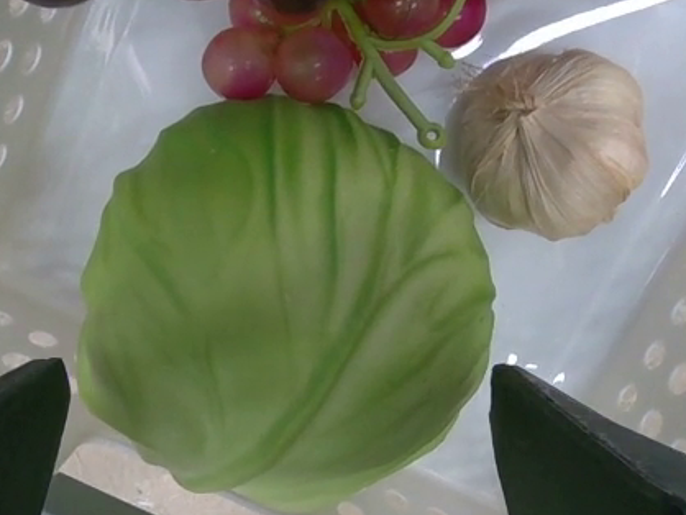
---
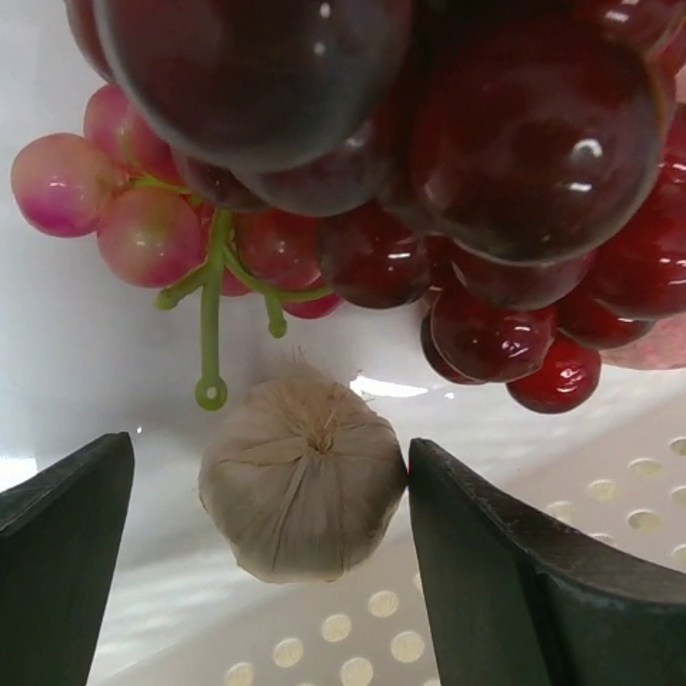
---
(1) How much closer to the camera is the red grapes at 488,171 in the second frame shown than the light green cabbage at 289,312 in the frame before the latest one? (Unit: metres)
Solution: 0.085 m
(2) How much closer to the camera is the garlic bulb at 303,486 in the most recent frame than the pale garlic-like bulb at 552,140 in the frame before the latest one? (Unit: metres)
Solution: 0.036 m
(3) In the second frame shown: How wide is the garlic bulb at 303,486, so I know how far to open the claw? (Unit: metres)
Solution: Approximately 0.044 m
